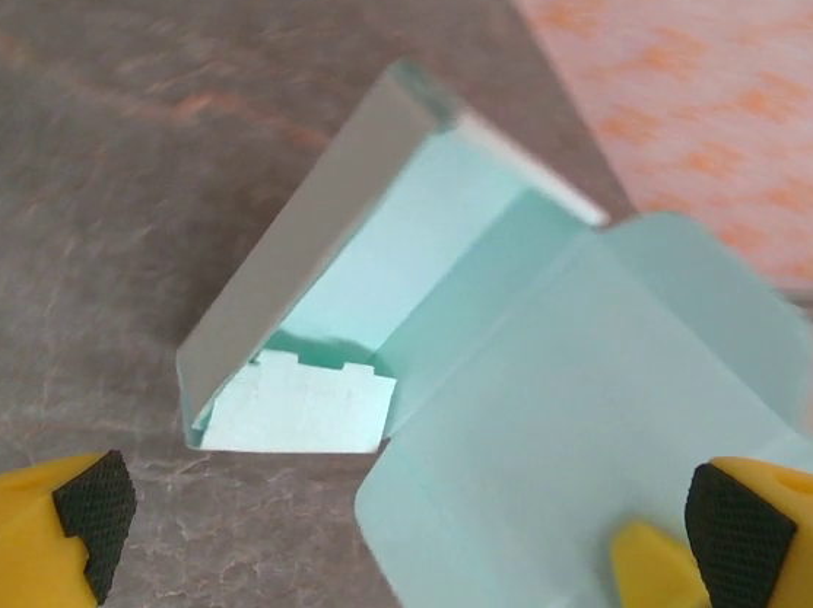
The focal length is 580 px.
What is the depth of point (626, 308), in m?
0.218
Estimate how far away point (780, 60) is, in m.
0.461
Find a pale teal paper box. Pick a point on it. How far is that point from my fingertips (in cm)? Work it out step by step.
Where the fingertips would meet: pixel (410, 483), depth ≈ 9.4 cm
Pale teal paper box: pixel (437, 302), depth ≈ 27.5 cm
Ahead = object depth − fingertip depth = 27.5 − 9.4 = 18.1 cm
Right of the fingertips ≈ 1.5 cm
Down from the fingertips ≈ -2.0 cm
Total distance = √(ahead² + right² + down²) = √(18.1² + 1.5² + (-2.0)²) = 18.3 cm
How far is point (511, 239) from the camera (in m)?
0.252
